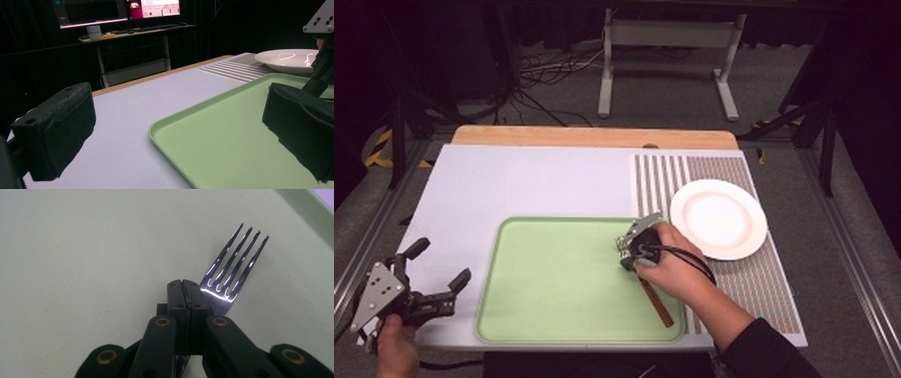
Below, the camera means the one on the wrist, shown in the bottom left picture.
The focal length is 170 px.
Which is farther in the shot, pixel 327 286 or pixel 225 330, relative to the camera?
pixel 327 286

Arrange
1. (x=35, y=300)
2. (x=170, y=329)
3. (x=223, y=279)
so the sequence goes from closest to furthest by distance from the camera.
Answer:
(x=170, y=329) → (x=223, y=279) → (x=35, y=300)

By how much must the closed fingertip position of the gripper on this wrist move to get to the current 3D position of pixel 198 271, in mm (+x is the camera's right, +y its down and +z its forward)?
(14, -15, 10)

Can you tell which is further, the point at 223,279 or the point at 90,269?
the point at 90,269

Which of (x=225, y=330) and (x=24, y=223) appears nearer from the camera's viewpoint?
(x=225, y=330)

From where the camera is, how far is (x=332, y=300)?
0.11 m

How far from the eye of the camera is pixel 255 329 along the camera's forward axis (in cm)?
11.0

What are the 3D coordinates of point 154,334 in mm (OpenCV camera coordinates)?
(-5, 19, 63)

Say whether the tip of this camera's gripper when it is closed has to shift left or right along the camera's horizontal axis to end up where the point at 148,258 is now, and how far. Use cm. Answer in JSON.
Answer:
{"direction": "left", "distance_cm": 2.2}

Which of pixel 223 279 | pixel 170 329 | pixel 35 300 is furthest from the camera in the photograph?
pixel 35 300

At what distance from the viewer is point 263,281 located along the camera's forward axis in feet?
0.39

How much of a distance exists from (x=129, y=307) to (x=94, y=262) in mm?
44

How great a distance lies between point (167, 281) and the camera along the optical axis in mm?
121

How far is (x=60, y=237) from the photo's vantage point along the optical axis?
0.14 metres

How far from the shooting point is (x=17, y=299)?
0.12 metres

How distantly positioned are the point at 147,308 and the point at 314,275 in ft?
0.38

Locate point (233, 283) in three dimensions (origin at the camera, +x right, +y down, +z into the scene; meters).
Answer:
(0.044, 0.000, 0.112)

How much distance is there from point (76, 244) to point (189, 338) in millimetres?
113

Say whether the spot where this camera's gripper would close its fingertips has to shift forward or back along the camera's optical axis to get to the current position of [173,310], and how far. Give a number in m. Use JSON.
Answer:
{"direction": "back", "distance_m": 0.037}

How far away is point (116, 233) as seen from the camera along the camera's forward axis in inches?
5.27

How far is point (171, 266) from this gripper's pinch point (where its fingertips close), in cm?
2.3

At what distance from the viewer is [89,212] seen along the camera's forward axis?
141 millimetres

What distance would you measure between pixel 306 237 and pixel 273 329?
0.07 meters

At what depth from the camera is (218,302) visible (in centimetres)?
9.4

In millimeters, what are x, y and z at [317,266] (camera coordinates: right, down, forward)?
(105, -12, 118)

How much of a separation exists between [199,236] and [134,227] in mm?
51

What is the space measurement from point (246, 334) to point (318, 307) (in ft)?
0.17
